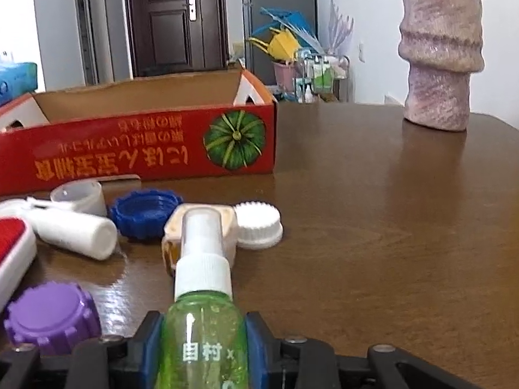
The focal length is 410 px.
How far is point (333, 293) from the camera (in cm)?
23.3
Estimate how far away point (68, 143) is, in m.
0.36
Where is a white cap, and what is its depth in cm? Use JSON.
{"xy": [257, 225], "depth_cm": 27.6}
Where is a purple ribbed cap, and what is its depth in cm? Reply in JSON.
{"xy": [53, 317], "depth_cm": 20.1}
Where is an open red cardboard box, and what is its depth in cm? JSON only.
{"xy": [121, 154], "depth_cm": 37.3}
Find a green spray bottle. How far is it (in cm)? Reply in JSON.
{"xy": [203, 339], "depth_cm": 11.6}
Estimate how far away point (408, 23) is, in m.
0.48
